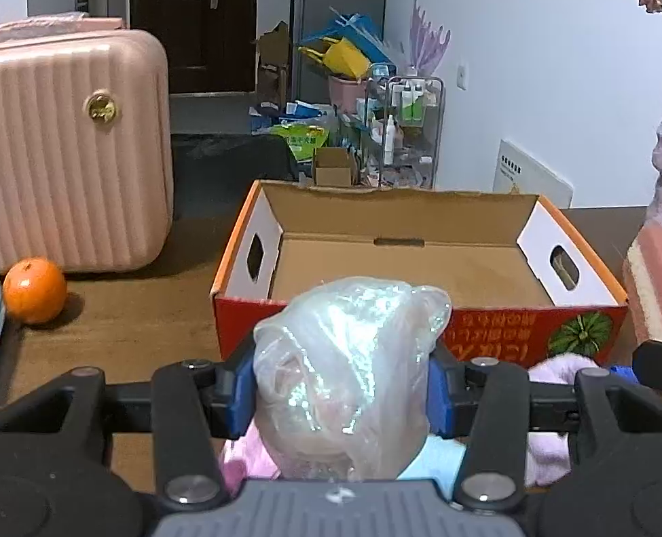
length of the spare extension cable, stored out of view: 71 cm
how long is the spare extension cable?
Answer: The spare extension cable is 71 cm long.
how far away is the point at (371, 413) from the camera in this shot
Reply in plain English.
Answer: The range from the camera to the point at (371, 413) is 0.4ft.
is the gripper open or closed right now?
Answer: It's partly open, with its jaws on either side of a clear plastic bundle.
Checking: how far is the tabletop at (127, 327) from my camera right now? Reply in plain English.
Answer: The tabletop at (127, 327) is at a depth of 1.4ft.
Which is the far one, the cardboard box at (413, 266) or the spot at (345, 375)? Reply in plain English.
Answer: Comparing how far the cardboard box at (413, 266) and the spot at (345, 375) are from the camera, the farther is the cardboard box.
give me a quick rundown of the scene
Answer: A black gripper with blue pads is at a clear plastic bundle in front of an open cardboard box on a brown tabletop. A pink ribbed suitcase and an orange fruit are on the left. Behind the table there's a cluttered wire rack, a white wall and a dark door.
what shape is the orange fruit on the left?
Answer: It's round, roughly a sphere.
